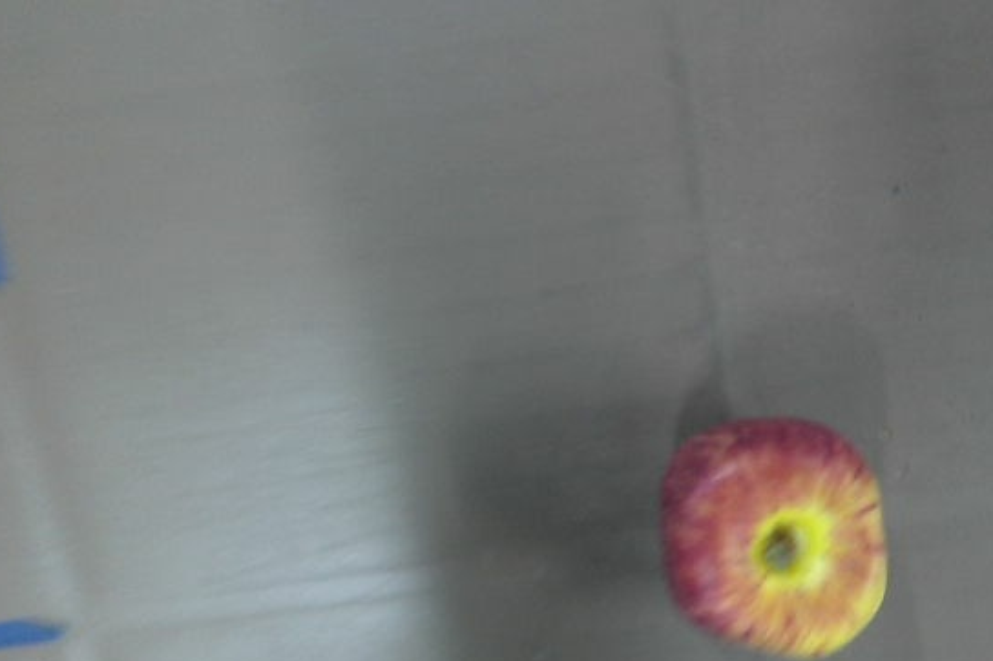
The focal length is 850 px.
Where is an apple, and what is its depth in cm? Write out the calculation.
Pixel: (774, 543)
Edge pixels: (663, 538), (884, 538)
Size in the image = 884 - 663 = 221 px
True size ≈ 4.9 cm
Depth = focal length × true size / size in the image = 850 × 4.9 / 221 = 18.8 cm
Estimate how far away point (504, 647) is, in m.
0.26
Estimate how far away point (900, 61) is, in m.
0.23
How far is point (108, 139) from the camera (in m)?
0.23
